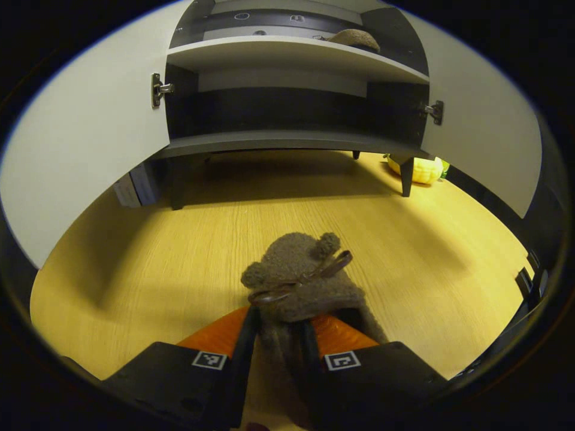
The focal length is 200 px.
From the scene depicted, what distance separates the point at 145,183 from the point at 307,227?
1.039 feet

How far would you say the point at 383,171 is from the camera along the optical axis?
0.497 metres

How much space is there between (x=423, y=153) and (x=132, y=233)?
55.3 cm

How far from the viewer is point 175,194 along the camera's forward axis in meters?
0.295

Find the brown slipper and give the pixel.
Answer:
(299, 281)

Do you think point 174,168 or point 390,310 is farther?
point 174,168

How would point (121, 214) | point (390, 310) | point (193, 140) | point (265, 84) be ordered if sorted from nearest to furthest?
point (390, 310) → point (193, 140) → point (121, 214) → point (265, 84)

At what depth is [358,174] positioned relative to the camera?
18.18 inches

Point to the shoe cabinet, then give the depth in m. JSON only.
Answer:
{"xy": [280, 144], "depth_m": 0.249}

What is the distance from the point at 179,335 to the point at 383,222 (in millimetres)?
335

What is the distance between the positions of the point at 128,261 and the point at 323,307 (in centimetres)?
26.6

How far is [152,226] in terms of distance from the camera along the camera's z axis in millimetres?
265

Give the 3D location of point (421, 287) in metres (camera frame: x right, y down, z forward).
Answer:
(0.172, 0.102, 0.184)

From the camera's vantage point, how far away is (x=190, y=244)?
23.9cm

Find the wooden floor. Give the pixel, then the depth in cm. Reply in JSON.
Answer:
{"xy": [148, 252], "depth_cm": 21.8}

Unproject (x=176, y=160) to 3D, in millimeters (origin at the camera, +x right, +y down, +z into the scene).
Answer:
(-174, -100, 256)

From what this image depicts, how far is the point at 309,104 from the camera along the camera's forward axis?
444 mm

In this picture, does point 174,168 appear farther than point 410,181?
No

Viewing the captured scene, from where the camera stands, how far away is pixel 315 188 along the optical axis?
38.4cm

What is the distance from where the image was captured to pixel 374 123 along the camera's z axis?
0.428m
